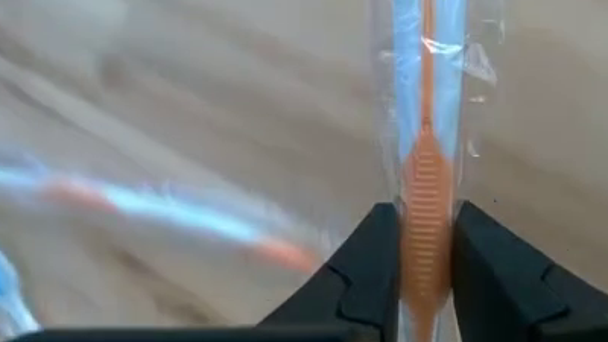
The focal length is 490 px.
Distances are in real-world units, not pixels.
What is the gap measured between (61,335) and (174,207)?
155mm

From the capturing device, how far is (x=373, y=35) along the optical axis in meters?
0.15

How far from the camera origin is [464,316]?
3.33 inches

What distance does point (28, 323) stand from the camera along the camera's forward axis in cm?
22.6

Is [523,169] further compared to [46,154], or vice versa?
[46,154]

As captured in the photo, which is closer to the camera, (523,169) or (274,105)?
(523,169)

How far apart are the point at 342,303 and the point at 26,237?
0.20 meters

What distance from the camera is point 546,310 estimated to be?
2.26 inches

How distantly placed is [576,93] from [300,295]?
108 millimetres

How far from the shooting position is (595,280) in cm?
13.2

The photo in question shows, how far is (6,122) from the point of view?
0.23 m

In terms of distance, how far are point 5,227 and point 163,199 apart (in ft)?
0.27

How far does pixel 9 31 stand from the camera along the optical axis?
222 mm

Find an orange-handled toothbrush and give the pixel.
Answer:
[421,90]

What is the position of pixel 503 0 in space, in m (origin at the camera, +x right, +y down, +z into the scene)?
(0.060, -0.051, 0.137)

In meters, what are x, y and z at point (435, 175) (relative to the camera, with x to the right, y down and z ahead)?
(0.027, 0.001, 0.097)

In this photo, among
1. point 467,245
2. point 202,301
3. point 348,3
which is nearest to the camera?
point 467,245

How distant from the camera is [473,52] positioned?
0.14 meters
